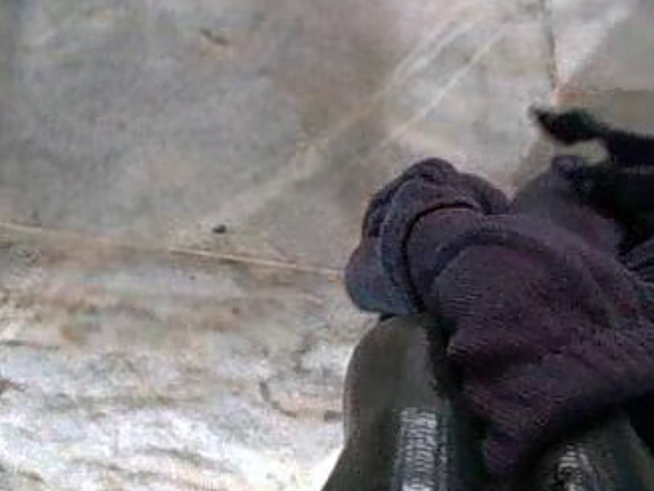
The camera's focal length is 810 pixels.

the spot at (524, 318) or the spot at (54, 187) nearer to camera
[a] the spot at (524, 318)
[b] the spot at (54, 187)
[a]

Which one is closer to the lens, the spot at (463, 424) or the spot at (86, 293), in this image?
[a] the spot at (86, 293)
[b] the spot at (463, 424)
[b]

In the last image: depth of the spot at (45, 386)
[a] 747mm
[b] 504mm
[a]

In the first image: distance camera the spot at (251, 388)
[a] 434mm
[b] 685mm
[b]

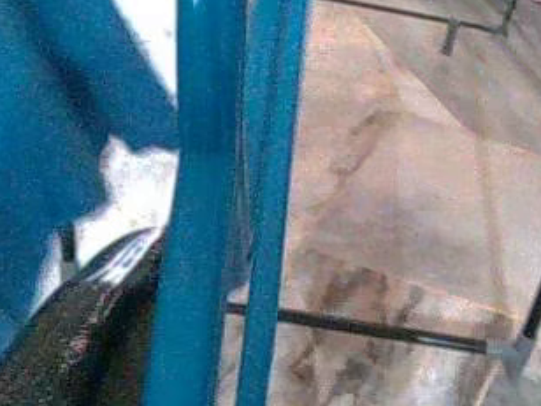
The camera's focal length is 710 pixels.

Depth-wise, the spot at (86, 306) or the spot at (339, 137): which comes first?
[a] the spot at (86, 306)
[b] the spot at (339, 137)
[a]

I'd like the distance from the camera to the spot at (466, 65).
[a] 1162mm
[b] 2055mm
[a]

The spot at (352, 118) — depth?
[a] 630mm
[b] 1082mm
[b]

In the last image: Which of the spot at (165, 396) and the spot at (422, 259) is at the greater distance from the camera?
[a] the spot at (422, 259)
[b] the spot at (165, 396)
[a]

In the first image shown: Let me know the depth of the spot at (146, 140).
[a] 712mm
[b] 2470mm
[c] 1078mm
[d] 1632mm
[a]

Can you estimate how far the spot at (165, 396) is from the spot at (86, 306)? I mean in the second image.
16mm

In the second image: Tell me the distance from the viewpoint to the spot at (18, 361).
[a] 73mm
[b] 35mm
[a]

